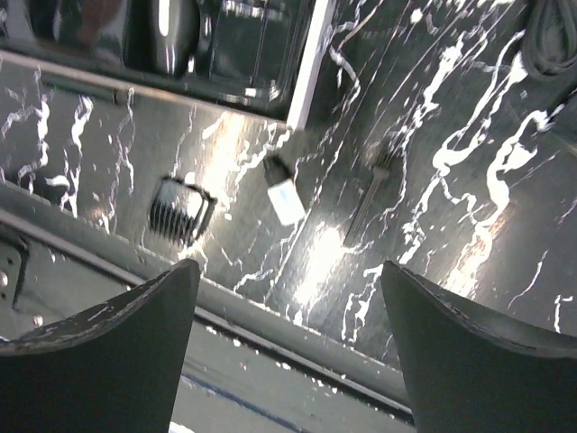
Looking at this photo, is the spot at pixel (x=481, y=280) or the spot at pixel (x=498, y=38) farther from where the picture was taken? Format: JSON
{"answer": "spot at pixel (x=481, y=280)"}
What's the camera depth reading for the spot at pixel (x=277, y=284), in centimeters? A rough figure will do. Format: JSON
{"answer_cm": 31}
What is the distance between the camera and the spot at pixel (x=47, y=260), in centimeters? A rough figure will do. Format: JSON
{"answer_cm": 34}
Can you tell if the spot at pixel (x=28, y=60) is closer to the camera than the spot at pixel (x=303, y=364)? Format: JSON
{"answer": true}
Please tell me the depth of the spot at pixel (x=133, y=297) as seen from the camera. In centimeters, please. A rough figure will do. Format: JSON
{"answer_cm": 10}
For the log: distance between the spot at pixel (x=277, y=284) and the spot at pixel (x=498, y=38), in centimeters? A rough figure will do. Format: JSON
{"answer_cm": 25}
